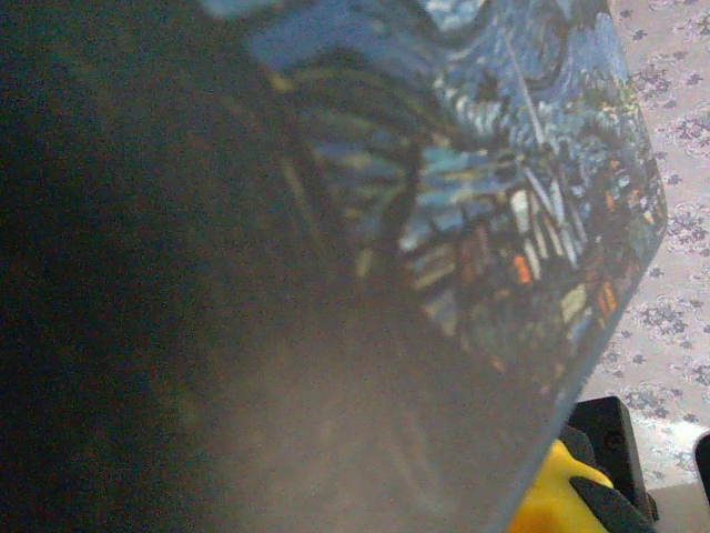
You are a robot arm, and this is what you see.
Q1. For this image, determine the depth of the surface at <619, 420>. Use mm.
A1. Approximately 145 millimeters.

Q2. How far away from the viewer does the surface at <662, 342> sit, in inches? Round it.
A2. Somewhere near 22 inches.

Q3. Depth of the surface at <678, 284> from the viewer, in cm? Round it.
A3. About 53 centimeters.

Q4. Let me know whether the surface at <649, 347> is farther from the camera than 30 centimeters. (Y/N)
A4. Y

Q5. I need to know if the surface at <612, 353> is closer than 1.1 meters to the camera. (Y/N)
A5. Y

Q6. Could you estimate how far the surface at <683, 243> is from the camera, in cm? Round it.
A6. Roughly 53 centimeters.

